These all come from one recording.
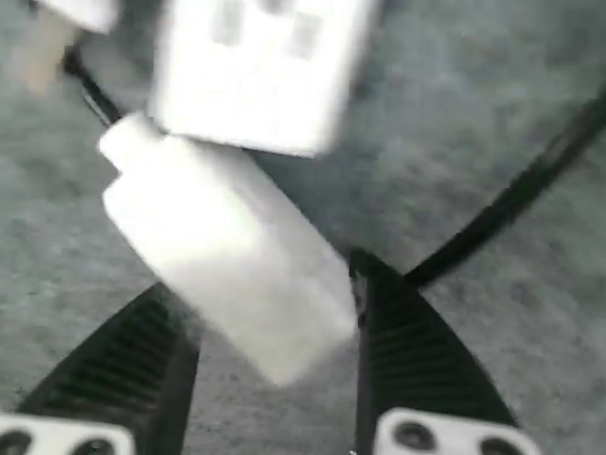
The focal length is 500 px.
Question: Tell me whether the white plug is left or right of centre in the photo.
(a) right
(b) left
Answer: b

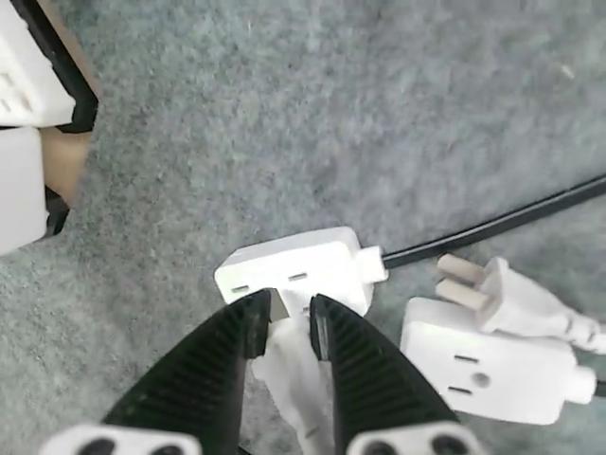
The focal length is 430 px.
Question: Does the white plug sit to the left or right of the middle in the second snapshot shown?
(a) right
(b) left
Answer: a

